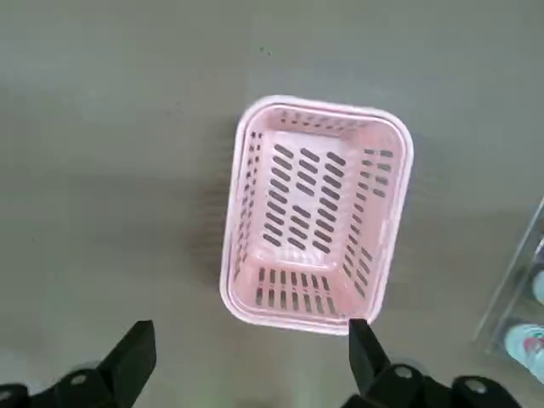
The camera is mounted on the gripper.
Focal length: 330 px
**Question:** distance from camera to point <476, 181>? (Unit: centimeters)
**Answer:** about 52.2 centimeters

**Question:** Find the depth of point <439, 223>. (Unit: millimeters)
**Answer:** about 537 millimeters

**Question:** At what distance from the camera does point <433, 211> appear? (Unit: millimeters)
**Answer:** about 533 millimeters

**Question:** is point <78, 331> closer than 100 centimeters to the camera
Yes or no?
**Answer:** yes

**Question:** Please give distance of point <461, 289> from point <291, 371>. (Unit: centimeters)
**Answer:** about 33.2 centimeters

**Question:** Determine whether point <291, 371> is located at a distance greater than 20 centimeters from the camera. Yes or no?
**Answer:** yes

